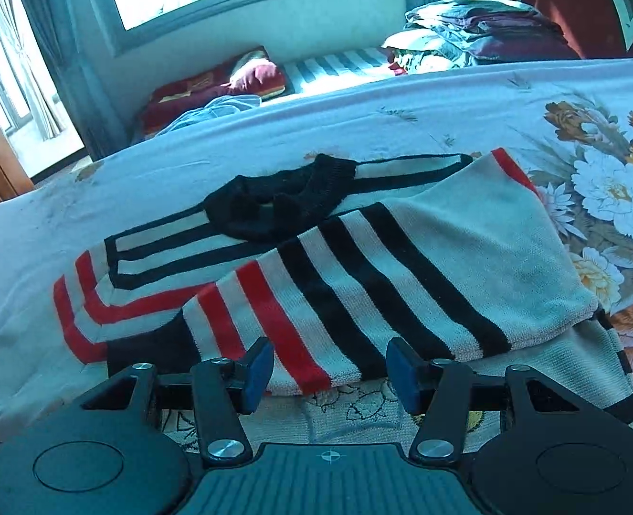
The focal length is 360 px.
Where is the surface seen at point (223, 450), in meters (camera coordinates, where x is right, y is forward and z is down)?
(-0.017, 0.057, 0.035)

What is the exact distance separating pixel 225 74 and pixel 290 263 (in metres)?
1.535

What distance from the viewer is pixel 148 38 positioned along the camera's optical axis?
1.483 metres

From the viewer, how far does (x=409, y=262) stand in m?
0.267

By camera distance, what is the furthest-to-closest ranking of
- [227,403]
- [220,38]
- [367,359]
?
[220,38] → [367,359] → [227,403]

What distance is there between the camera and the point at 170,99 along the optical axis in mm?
1393

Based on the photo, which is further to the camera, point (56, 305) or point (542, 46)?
point (542, 46)

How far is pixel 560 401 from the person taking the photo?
65 mm

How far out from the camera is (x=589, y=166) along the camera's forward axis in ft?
1.030

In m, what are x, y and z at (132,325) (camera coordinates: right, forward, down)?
(-0.162, 0.282, 0.059)

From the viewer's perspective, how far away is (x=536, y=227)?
0.252 meters

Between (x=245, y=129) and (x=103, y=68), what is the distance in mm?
1668

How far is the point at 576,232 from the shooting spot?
0.260 metres

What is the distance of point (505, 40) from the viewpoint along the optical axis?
82.6 cm

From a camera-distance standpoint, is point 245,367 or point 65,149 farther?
point 65,149

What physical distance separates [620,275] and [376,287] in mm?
215

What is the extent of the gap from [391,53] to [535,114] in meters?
1.230

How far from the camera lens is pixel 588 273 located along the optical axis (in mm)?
230

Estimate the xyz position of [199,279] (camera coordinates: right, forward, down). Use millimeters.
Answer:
(-105, 308, 19)

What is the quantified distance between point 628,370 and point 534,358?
0.076 metres

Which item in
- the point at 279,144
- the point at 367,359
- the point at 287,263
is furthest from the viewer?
the point at 279,144

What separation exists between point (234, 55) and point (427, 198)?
1759 mm

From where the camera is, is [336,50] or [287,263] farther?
[336,50]
